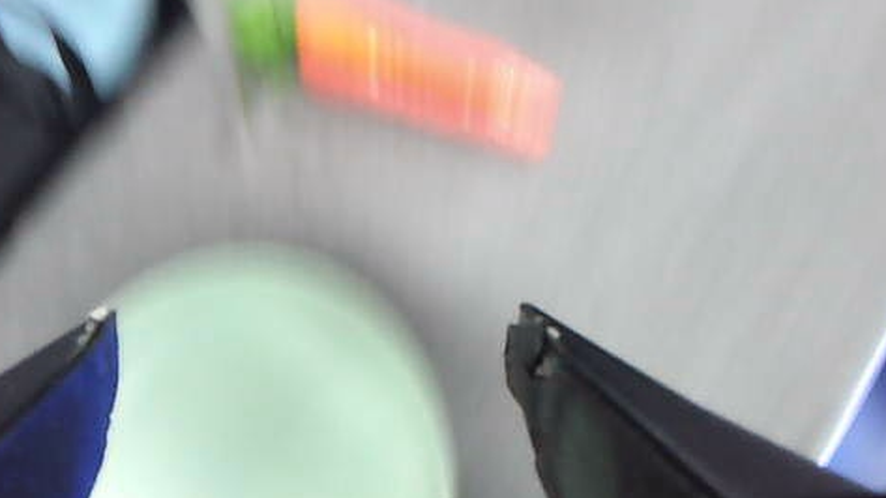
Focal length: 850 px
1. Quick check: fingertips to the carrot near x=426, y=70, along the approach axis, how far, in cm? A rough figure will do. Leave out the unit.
32
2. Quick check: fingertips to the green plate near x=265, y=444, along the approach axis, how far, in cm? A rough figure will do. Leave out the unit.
20
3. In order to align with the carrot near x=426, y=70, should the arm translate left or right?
right
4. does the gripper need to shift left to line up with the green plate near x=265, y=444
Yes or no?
yes
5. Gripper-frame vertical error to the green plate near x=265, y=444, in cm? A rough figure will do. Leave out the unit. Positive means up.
-18
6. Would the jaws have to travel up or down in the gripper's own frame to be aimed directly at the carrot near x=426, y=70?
down
